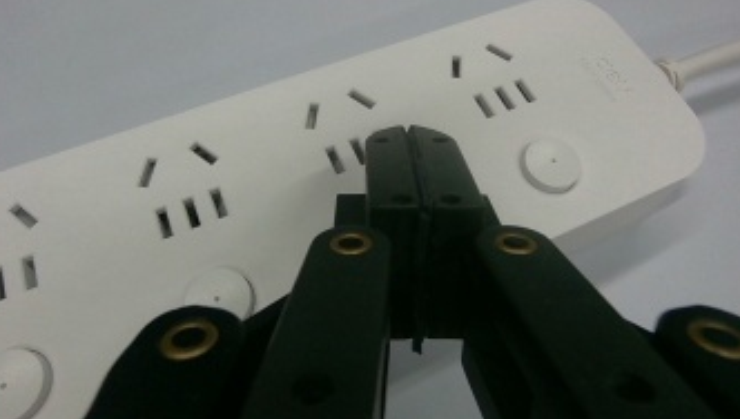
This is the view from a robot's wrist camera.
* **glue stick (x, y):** No glue stick in view.
* **socket button in frame:** Yes.
